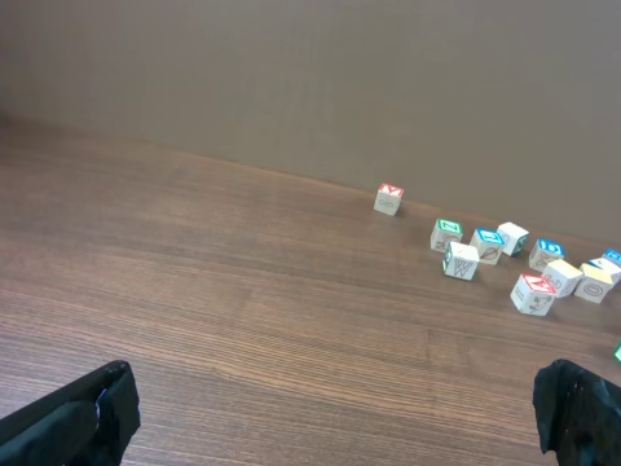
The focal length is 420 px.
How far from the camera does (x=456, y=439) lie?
0.917 feet

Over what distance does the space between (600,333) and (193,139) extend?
57.5cm

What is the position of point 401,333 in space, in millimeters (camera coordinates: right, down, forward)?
(81, 89, 366)

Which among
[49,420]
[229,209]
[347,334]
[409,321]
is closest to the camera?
[49,420]

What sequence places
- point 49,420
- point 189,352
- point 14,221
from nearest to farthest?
point 49,420 → point 189,352 → point 14,221

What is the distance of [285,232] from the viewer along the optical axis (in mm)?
484

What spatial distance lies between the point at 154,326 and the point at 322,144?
366mm

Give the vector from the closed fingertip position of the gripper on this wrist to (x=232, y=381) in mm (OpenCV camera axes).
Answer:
(-61, 69, 202)

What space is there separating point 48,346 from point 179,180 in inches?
11.40

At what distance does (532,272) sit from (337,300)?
26.8 centimetres

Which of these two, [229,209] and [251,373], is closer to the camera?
[251,373]

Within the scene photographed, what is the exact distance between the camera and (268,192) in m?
0.567

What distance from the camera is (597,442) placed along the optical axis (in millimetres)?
73

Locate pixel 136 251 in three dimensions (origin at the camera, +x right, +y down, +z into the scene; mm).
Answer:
(-163, 18, 410)

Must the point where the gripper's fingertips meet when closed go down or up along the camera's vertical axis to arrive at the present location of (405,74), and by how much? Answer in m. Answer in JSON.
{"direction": "up", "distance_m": 0.241}

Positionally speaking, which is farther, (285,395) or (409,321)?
(409,321)

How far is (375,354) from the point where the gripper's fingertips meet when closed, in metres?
0.258

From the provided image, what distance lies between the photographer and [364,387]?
1.009ft

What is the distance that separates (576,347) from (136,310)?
0.398 m

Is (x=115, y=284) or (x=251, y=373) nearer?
(x=251, y=373)

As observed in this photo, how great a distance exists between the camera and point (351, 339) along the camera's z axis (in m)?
0.349

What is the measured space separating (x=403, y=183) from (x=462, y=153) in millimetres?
94

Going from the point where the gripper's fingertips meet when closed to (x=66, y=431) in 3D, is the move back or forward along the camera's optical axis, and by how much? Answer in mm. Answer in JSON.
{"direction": "back", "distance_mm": 20}

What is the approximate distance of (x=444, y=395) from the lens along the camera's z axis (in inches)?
12.28

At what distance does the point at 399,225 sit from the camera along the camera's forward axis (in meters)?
0.542

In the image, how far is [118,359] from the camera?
30.0 centimetres

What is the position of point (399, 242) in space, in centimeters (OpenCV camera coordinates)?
(10.9, 1.2, 50.5)
